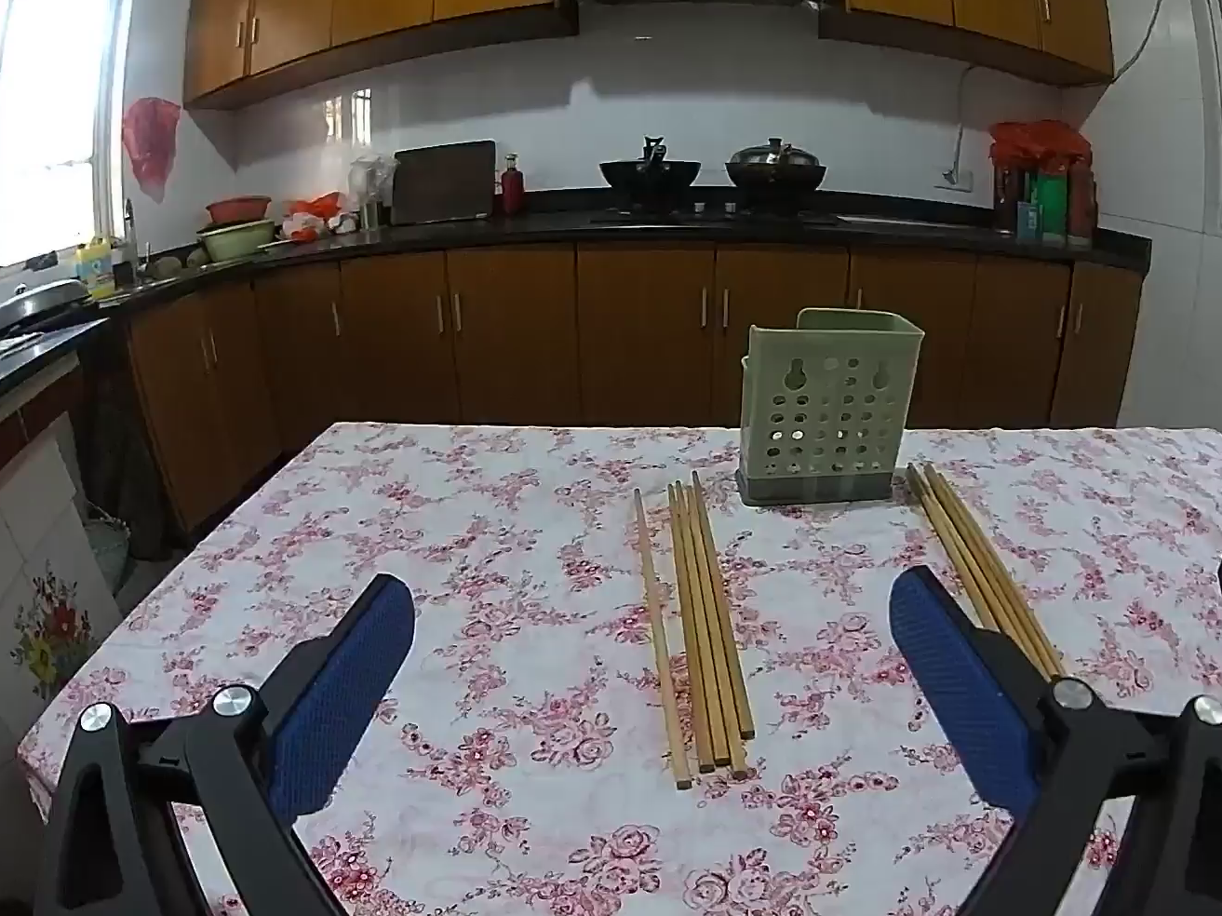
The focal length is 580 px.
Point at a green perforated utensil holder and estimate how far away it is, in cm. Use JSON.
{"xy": [827, 408], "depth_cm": 42.0}
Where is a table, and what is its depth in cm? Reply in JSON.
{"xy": [469, 831], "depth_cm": 18.9}
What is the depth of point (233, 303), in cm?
149.2
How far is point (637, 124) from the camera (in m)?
1.918
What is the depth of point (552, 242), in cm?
153.1
